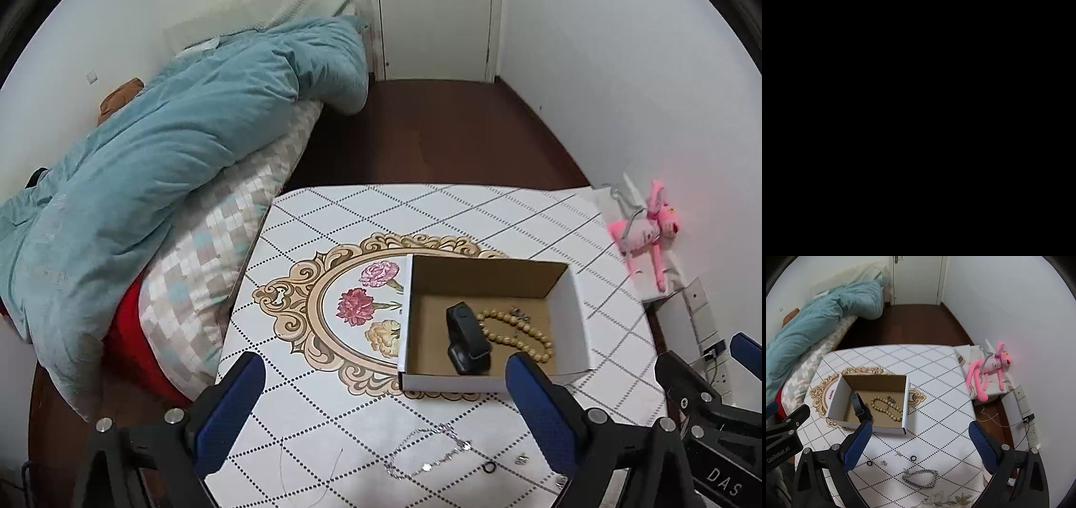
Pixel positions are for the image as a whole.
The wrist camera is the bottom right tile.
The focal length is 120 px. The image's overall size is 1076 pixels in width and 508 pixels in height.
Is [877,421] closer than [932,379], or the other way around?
[877,421]

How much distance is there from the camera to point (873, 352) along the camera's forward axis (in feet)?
1.346

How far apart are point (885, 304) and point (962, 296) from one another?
4.682 feet

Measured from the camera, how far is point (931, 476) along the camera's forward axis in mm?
213

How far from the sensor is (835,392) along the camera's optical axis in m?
0.233

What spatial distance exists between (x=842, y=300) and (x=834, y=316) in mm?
164

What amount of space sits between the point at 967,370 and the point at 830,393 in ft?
2.398

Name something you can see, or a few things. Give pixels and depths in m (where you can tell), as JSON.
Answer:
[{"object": "silver chain bracelet", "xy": [921, 478]}, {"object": "pink plush toy", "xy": [988, 370], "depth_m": 0.694}, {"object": "wooden bead bracelet", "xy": [886, 408]}, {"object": "open cardboard box", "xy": [833, 397], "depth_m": 0.226}, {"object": "power strip", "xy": [1027, 417]}, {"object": "black watch", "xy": [860, 407], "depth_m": 0.241}]

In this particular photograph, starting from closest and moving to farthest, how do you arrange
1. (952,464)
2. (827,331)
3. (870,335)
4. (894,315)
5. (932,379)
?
(952,464) < (932,379) < (827,331) < (870,335) < (894,315)

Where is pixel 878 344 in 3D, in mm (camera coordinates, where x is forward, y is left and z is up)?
(1123, 431, 442)

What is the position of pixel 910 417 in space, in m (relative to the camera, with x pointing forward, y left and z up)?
(0.290, 0.025, -0.073)

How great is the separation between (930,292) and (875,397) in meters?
2.219

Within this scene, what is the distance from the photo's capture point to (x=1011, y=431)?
610mm

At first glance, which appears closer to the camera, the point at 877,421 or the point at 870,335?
the point at 877,421

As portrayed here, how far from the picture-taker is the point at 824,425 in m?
0.250

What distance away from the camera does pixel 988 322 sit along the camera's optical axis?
29.76 inches

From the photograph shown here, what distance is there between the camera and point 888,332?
4.102 feet

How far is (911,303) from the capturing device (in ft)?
6.050
